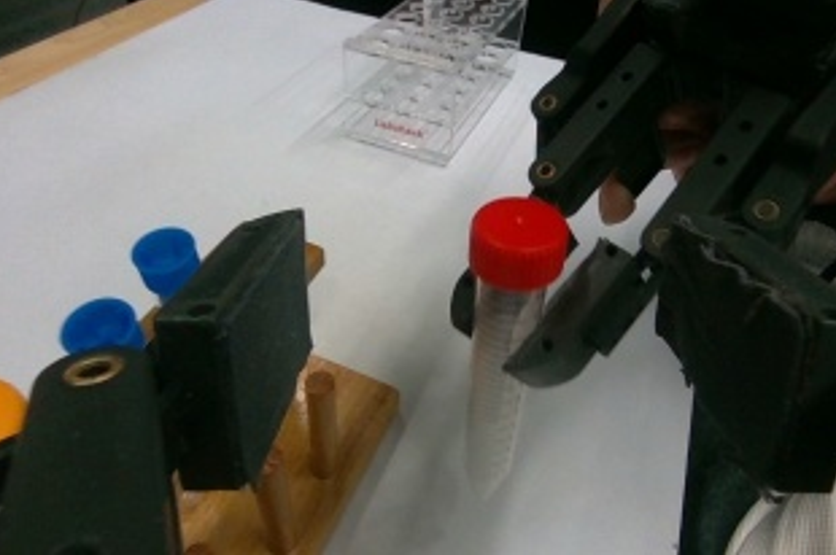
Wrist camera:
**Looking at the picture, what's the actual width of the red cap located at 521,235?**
~2.0 cm

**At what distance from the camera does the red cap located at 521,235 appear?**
~12.2 cm

